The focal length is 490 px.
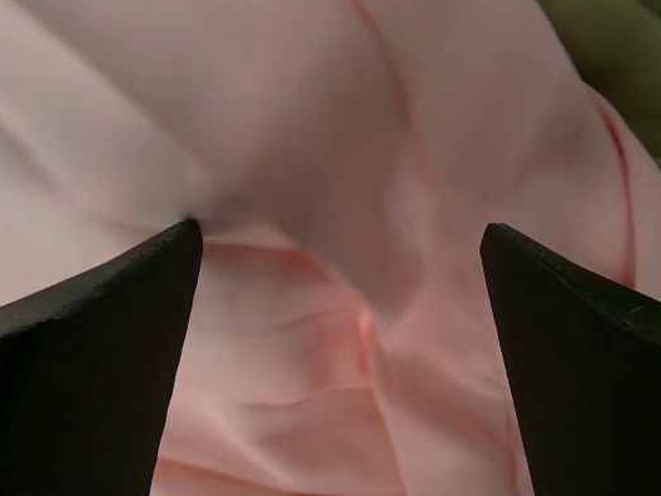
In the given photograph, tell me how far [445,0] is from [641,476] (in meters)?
0.13

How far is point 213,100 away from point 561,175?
0.12m

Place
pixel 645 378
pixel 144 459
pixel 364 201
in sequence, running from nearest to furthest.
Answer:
pixel 645 378
pixel 144 459
pixel 364 201

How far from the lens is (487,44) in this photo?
0.497 ft

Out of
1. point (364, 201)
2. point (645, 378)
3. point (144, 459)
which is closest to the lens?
point (645, 378)

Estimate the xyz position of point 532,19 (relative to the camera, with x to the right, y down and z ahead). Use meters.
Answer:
(0.063, -0.071, 0.149)

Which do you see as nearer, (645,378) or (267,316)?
(645,378)

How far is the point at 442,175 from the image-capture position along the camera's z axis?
0.16 metres

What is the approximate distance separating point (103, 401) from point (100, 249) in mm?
97

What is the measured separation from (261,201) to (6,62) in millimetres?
97

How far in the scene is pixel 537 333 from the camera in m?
0.11

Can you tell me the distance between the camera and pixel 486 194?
0.531 ft

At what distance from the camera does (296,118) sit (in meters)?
0.15

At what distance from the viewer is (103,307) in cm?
9.5

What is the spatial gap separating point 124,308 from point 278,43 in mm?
96

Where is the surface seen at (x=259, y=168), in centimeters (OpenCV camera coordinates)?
(-2.4, -2.6, 16.0)

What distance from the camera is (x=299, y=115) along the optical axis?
0.15 m

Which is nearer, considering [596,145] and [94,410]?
[94,410]

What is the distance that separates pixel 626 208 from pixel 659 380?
0.11 metres

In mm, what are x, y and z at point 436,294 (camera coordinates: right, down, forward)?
(38, 17, 178)

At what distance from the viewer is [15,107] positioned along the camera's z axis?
0.544 ft

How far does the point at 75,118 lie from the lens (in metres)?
0.16
